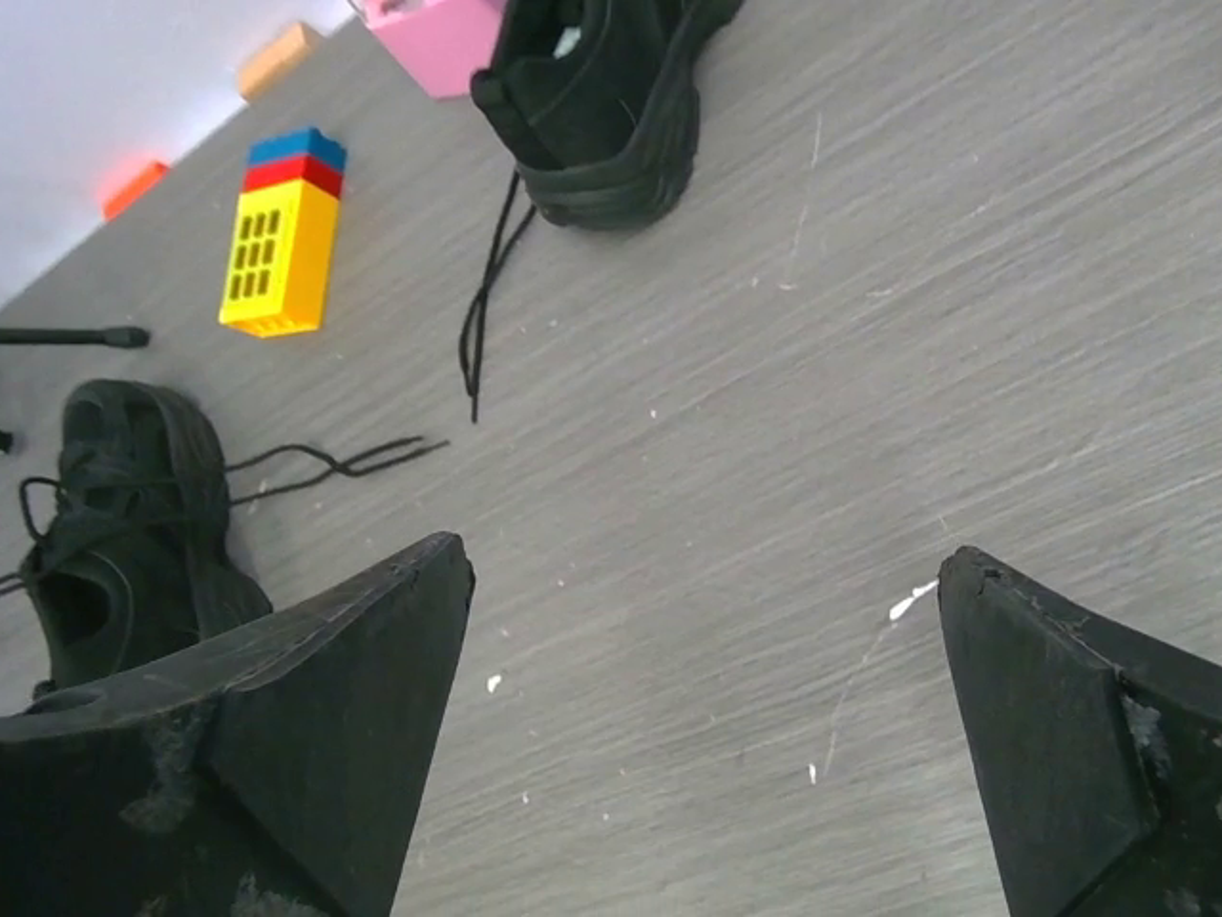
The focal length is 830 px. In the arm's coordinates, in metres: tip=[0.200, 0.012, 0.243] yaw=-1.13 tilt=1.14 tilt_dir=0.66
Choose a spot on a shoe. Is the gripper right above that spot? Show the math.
Shoe: pixel (585, 96)
Where the gripper would land: (947, 603)
Gap right in the picture ≈ -0.141 m
Gap up in the picture ≈ 0.237 m
Picture right, in the arm's axes = (cos(yaw), sin(yaw)) = (cos(-1.13), sin(-1.13)) = (0.427, -0.904)
Picture up, in the arm's axes = (-sin(yaw), cos(yaw)) = (0.904, 0.427)
Move = gap right × picture right + gap up × picture up = -0.141 × (0.427, -0.904) + 0.237 × (0.904, 0.427) = (0.154, 0.229) m
New position = tip + move = (0.200, 0.012) + (0.154, 0.229) = (0.354, 0.241) m
Distance to move = √(0.154² + 0.229²) = 0.276 m
Lined up (within 0.02 m)? 0.276 ≥ 0.02, so no
